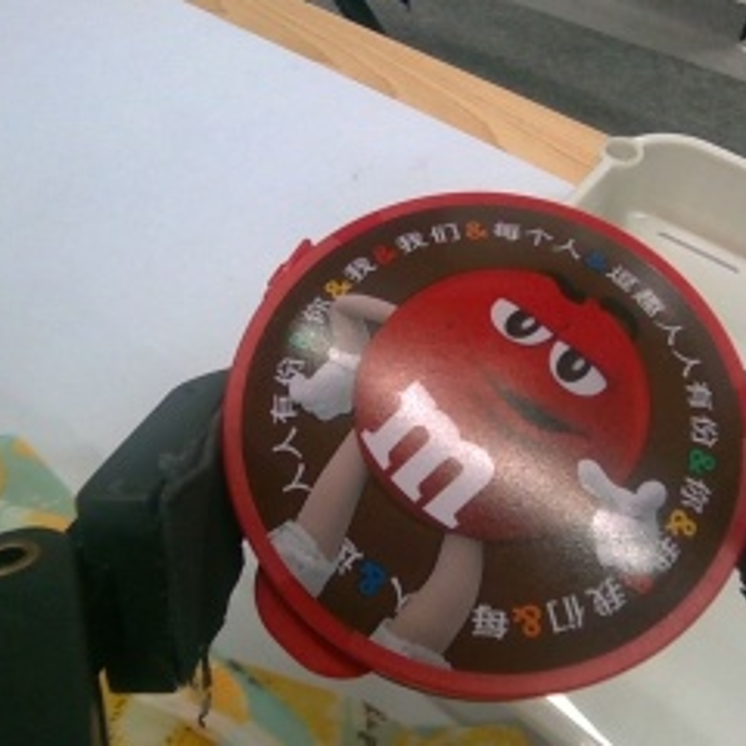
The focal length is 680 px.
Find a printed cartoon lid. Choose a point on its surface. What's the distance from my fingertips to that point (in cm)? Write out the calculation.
Where the fingertips would meet: pixel (472, 411), depth ≈ 11.2 cm
Printed cartoon lid: pixel (489, 421), depth ≈ 8.2 cm
Forward = object depth − fingertip depth = 8.2 − 11.2 = -3.0 cm
Right of the fingertips ≈ 0.0 cm
Down from the fingertips ≈ -0.1 cm
Total distance = √(forward² + right² + down²) = √((-3.0)² + 0.0² + (-0.1)²) = 3.0 cm
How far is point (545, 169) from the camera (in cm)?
33.2
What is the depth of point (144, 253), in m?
0.287
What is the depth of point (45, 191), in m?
0.308
